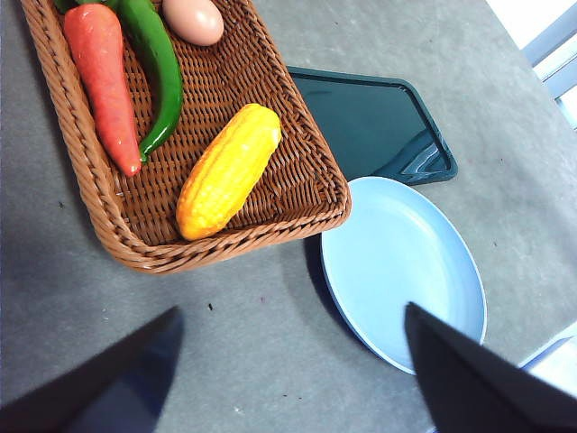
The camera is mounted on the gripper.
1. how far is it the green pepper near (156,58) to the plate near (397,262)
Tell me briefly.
~29.5 centimeters
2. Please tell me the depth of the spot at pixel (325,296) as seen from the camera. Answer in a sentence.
It's 36.2 centimeters away.
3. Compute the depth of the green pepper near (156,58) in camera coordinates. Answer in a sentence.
Its depth is about 33.8 centimeters.
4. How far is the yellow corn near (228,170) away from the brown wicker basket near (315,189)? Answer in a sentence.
They're about 8.4 centimeters apart.
